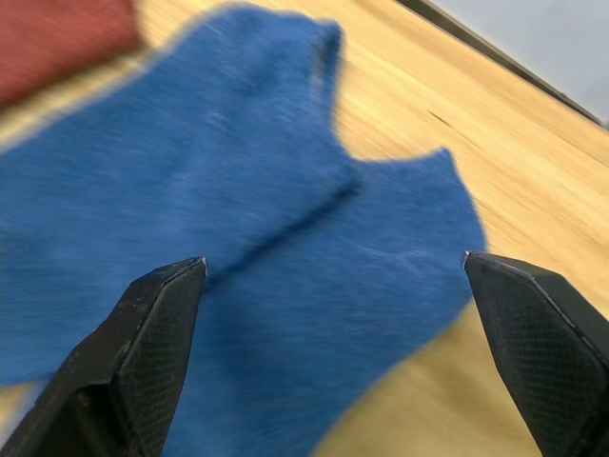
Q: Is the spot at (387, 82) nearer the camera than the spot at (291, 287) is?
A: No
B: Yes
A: A: No
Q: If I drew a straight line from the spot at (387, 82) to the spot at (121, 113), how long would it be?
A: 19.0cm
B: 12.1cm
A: B: 12.1cm
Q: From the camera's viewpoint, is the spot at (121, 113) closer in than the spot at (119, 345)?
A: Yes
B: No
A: B: No
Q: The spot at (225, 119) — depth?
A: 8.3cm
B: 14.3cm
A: B: 14.3cm
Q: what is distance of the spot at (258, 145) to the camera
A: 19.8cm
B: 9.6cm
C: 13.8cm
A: C: 13.8cm
